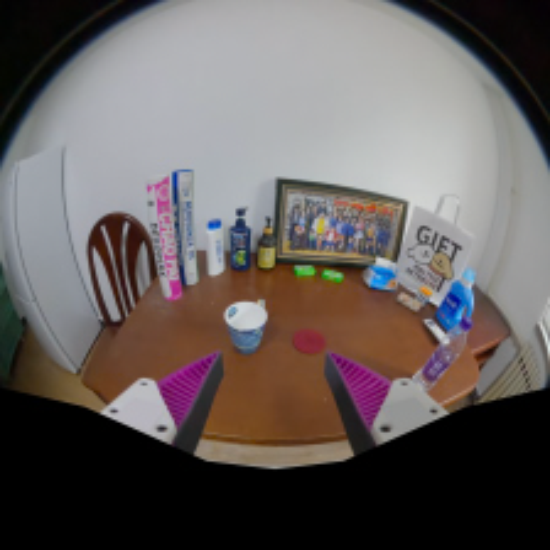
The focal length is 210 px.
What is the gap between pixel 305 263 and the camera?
908 mm

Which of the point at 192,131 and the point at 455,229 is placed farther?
the point at 192,131

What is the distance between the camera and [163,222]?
1.664ft

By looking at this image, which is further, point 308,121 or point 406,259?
point 406,259

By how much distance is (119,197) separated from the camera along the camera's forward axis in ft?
2.507

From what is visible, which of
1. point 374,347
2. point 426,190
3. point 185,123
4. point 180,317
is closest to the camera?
point 374,347

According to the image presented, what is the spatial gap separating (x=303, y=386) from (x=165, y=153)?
0.959 meters

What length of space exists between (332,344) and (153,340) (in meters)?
0.483

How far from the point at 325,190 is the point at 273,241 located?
29.5cm

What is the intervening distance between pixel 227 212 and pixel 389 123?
0.849 metres

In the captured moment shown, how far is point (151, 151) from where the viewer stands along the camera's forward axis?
0.685 m

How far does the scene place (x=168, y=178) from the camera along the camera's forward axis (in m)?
0.469

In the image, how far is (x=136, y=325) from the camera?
51.5 cm

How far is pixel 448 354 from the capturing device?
313mm

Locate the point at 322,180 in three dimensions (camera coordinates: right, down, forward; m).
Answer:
(0.194, -0.388, 0.820)

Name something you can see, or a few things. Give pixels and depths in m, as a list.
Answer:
- white gift bag (440,251): 0.648 m
- flat red coaster (310,342): 0.543 m
- dark blue bottle (241,241): 0.753 m
- round wooden table (271,394): 0.406 m
- white bottle (214,249): 0.728 m
- wooden chair (119,261): 0.785 m

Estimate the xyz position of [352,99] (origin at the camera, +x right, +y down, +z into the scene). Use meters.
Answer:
(0.323, -0.741, 0.630)

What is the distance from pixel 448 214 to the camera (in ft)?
2.918
